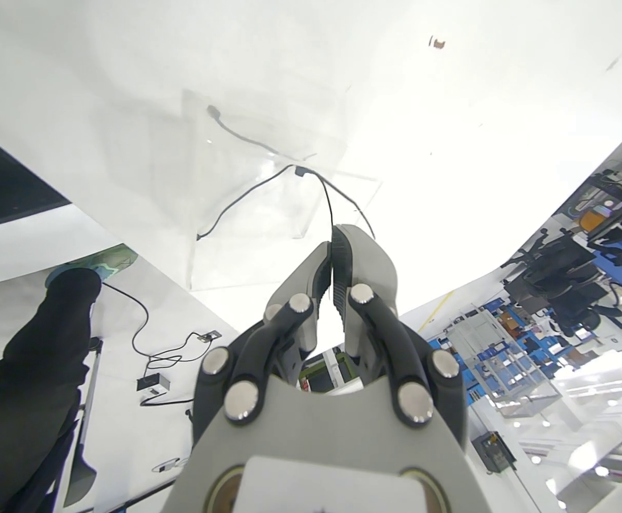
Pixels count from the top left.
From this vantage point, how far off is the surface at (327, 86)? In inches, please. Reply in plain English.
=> Estimated at 4.6 inches.
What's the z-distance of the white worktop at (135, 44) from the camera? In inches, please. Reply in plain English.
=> Roughly 3.4 inches.
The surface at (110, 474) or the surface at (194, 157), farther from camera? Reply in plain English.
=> I think the surface at (110, 474).
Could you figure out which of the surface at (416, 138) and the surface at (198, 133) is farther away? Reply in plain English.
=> the surface at (416, 138)
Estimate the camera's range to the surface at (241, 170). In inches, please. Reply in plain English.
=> It's 5.5 inches away.
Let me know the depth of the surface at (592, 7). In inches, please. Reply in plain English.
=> Maybe 4.8 inches.
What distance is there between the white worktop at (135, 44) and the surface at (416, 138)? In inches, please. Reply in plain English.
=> Looks like 6.5 inches.
